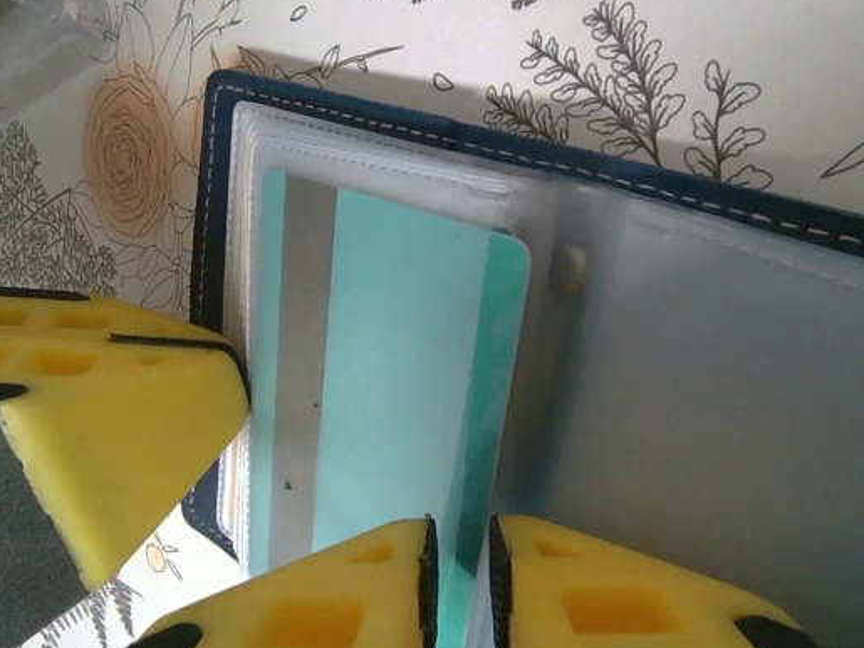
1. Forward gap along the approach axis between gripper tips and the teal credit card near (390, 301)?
Roughly 1.8 cm.
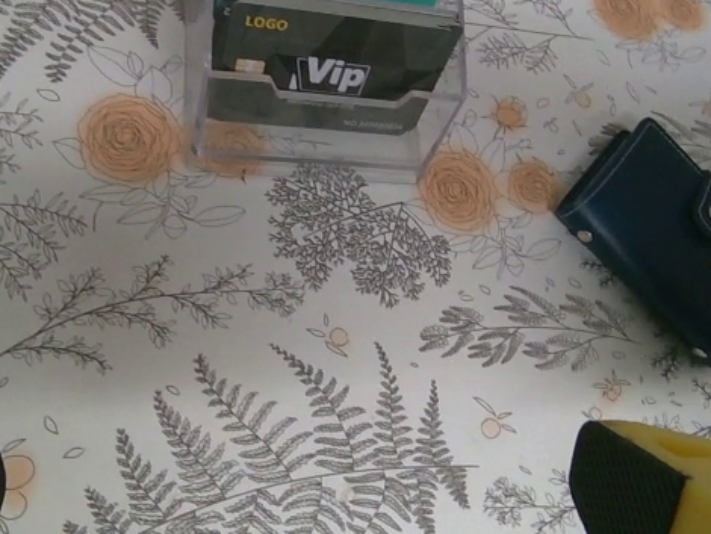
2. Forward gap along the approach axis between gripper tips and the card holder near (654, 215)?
Roughly 17.7 cm.
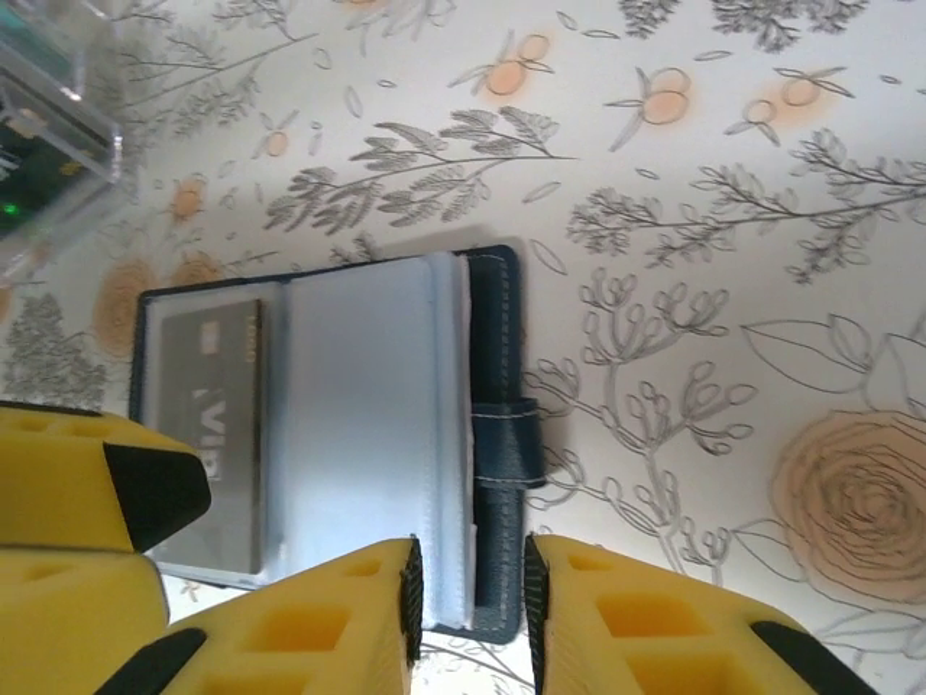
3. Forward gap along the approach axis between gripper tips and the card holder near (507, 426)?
Roughly 4.9 cm.
